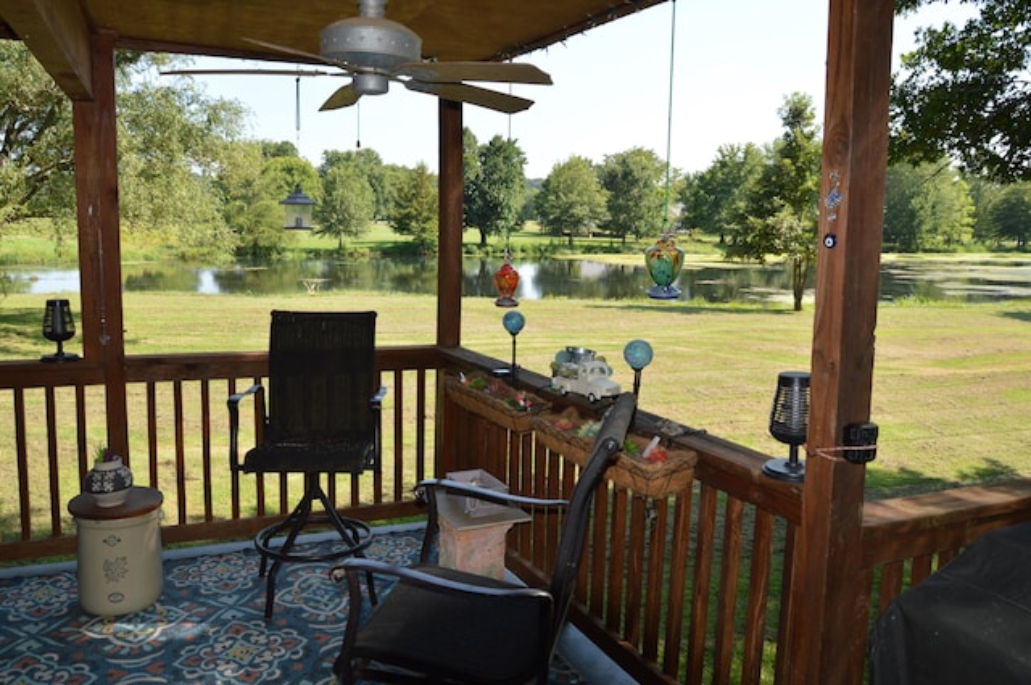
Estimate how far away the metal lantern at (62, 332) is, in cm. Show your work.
Endpoints: (61, 298), (60, 361)
Actual size ~ 28.7 cm
Size in the image = sqrt((61 - 60)**2 + (361 - 298)**2) = 63 px
Focal length ~ 770 px
Depth = focal length * actual size / size in the image = 770 * 28.7 / 63 = 350.8 cm
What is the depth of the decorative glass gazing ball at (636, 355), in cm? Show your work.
Endpoints: (638, 338), (638, 371)
Actual size ~ 11.0 cm
Size in the image = 371 - 338 = 33 px
Depth = focal length * actual size / size in the image = 770 * 11.0 / 33 = 256.7 cm
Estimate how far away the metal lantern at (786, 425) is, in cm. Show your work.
Endpoints: (790, 371), (783, 479)
Actual size ~ 26.7 cm
Size in the image = sqrt((790 - 783)**2 + (479 - 371)**2) = 108 px
Depth = focal length * actual size / size in the image = 770 * 26.7 / 108 = 190.4 cm
